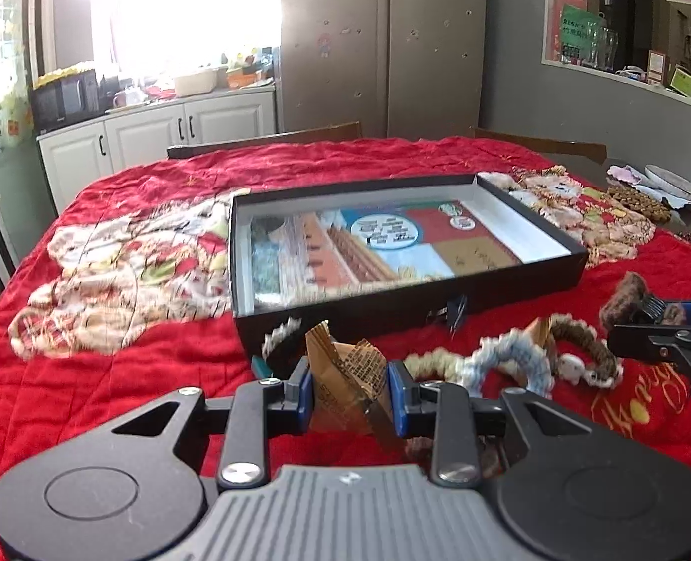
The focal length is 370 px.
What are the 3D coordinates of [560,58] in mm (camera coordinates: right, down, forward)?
(809, -834, 1035)

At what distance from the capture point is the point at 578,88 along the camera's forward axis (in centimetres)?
100.1

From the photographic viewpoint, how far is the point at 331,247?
369 mm

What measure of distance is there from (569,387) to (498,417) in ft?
0.588

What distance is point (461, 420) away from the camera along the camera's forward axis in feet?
0.264

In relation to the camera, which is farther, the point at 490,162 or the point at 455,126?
the point at 455,126

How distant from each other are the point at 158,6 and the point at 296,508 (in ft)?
8.186

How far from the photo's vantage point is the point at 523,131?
136.5 centimetres

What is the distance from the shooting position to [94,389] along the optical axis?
221 mm

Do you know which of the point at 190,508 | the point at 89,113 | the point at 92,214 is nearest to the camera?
the point at 190,508

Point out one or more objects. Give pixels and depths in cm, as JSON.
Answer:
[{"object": "red quilt", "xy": [106, 397], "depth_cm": 21.7}, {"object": "crinkled brown snack packet", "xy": [347, 382], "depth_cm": 13.1}, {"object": "black box", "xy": [530, 264], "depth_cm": 28.0}]

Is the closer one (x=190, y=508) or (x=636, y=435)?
(x=190, y=508)

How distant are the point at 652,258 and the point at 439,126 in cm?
134.6

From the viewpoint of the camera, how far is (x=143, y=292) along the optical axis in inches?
12.49

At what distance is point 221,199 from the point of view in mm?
490

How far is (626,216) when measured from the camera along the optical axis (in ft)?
1.508

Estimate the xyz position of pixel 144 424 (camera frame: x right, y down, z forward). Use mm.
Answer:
(-51, 36, 79)

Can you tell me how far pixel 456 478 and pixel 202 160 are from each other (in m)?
0.678
